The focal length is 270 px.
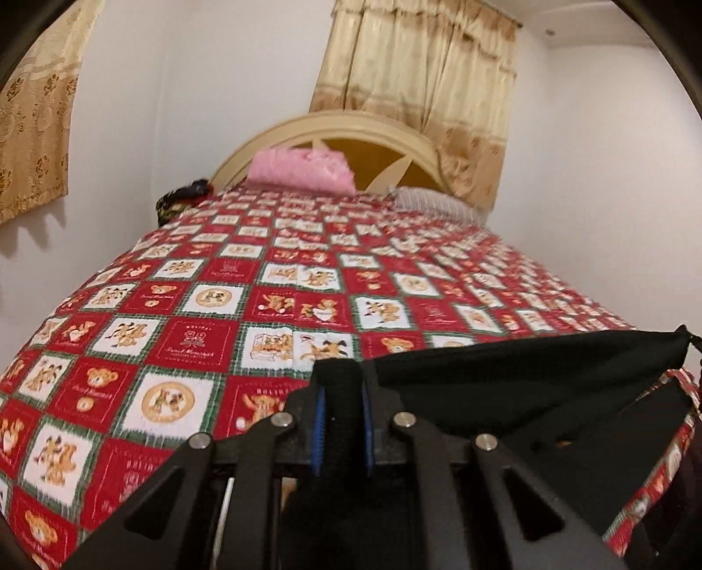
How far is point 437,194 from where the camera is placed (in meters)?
1.518

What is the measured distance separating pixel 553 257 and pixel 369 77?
1903 mm

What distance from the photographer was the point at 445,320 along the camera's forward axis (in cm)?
40.2

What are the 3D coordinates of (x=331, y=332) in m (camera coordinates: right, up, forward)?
(-0.014, -0.041, 0.340)

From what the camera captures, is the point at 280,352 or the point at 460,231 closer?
the point at 280,352

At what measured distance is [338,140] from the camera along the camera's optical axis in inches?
58.14

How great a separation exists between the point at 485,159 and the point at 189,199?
6.555 feet

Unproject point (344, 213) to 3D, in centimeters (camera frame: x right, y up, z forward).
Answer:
(0.6, 32.9, 97.8)

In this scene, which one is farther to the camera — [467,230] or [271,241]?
[467,230]

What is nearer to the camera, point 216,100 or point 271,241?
point 271,241

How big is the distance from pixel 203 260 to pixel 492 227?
2151 millimetres

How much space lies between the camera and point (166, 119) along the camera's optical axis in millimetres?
1202

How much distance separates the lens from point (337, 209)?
1036mm

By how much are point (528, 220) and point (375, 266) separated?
216.5 centimetres

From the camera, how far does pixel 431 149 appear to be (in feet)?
5.106

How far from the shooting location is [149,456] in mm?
145

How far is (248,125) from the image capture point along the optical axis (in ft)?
4.504
